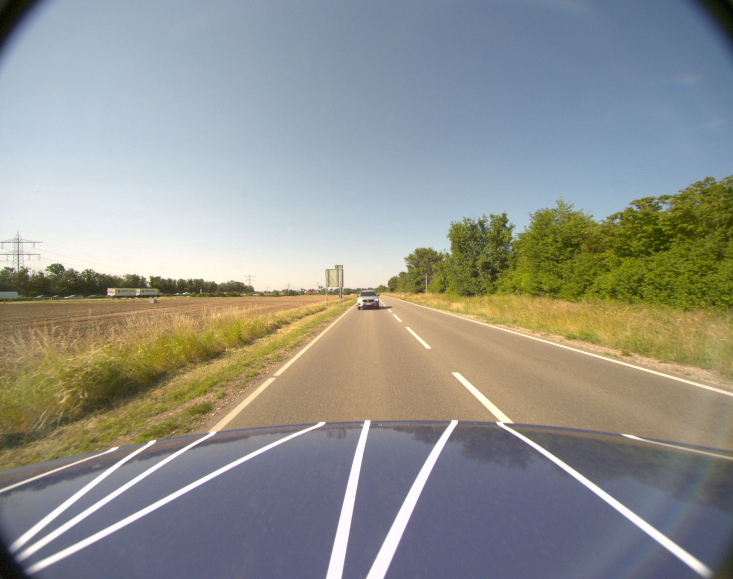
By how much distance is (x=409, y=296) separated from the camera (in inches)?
1724

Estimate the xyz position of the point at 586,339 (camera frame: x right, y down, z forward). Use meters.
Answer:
(6.16, 1.32, 7.25)

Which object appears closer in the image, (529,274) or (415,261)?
(529,274)

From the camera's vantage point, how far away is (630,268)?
31.1 feet

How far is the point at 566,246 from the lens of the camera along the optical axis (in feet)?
44.7

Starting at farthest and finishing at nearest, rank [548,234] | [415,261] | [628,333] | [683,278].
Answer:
1. [415,261]
2. [548,234]
3. [683,278]
4. [628,333]

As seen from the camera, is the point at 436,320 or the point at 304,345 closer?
the point at 304,345

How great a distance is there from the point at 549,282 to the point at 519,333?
552 cm

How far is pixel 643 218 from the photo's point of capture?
8.92 m

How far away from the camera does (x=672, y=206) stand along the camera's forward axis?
28.2ft

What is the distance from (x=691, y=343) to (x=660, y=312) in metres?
3.12

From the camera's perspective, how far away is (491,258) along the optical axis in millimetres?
21029

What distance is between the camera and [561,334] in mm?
8407

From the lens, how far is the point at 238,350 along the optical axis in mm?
8383

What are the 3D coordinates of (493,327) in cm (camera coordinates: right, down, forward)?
(521, 147, 1072)

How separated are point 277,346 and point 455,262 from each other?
765 inches

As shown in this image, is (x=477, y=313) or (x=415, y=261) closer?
(x=477, y=313)

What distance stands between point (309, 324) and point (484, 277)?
14932 mm

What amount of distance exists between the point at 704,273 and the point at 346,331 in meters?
11.4

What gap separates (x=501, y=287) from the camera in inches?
745

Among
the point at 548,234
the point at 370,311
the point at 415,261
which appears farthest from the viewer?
the point at 415,261

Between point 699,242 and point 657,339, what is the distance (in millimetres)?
4951

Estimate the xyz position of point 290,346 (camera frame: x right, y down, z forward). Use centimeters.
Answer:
(-254, 176, 840)
